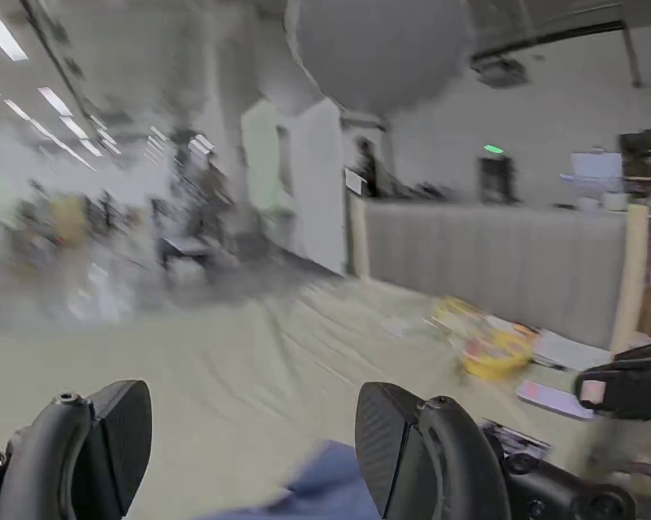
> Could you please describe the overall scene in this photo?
The photo shows a blurry, large indoor space with strip lights on the ceiling and various equipment in the background. In the foreground is a broad surface covered with cream-coloured fabric, with a grey padded panel behind it and several small items on the right. Black gripper parts are visible along the bottom edge.
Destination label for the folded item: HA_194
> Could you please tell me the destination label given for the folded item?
HA_194
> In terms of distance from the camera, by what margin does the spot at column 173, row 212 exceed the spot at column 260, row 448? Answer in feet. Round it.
11
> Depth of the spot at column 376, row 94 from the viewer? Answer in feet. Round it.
5
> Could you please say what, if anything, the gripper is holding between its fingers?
The gripper does not appear to be holding anything, as its fingers are apart.
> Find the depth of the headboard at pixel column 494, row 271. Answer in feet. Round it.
3
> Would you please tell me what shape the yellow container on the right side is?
The yellow container is rounded, like a bowl or basket.
